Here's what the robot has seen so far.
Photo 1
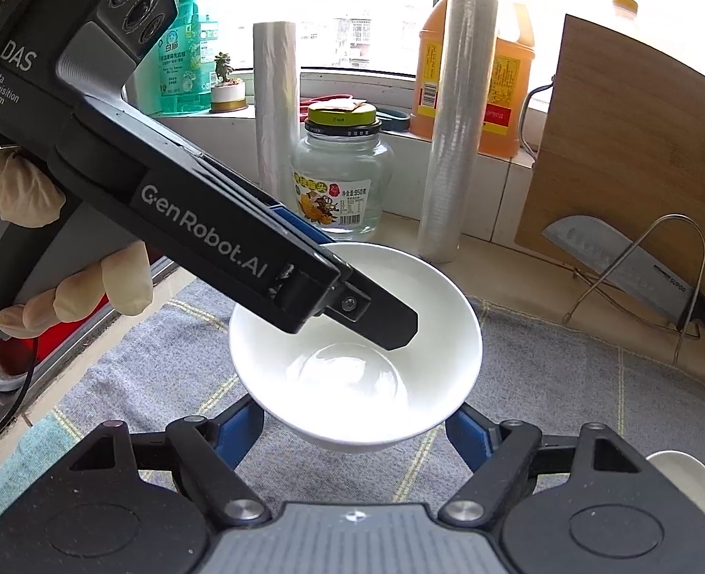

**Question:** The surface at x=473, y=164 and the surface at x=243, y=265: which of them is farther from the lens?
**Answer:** the surface at x=473, y=164

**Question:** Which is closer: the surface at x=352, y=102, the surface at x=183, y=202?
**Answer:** the surface at x=183, y=202

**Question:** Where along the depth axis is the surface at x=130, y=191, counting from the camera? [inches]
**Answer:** 2.6 inches

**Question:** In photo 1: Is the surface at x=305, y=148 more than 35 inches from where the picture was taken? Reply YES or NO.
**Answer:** NO

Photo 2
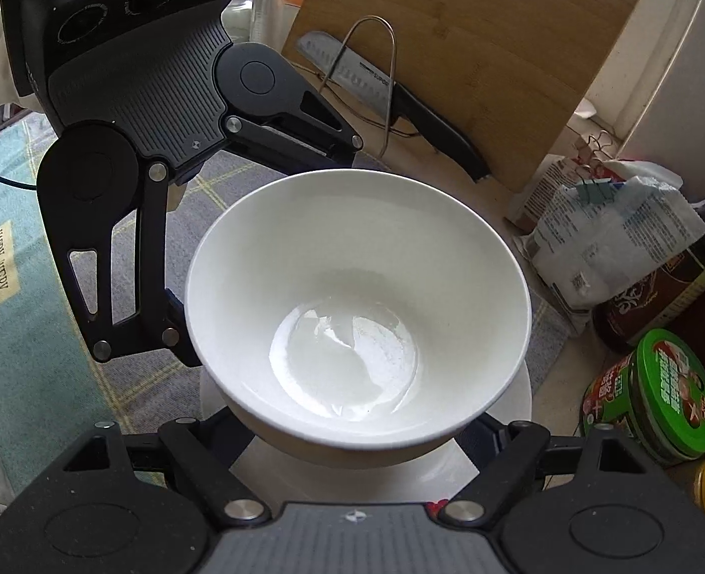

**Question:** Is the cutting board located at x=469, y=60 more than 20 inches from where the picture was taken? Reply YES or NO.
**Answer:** NO

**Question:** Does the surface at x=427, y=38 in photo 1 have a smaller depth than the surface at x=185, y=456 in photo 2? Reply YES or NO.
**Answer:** NO

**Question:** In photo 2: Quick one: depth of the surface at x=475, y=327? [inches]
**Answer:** 4.8 inches

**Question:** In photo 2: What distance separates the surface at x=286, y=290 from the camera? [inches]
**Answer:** 5.6 inches

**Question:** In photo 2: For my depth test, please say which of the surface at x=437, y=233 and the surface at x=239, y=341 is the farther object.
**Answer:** the surface at x=437, y=233

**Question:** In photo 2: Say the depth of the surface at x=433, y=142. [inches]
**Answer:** 12.6 inches

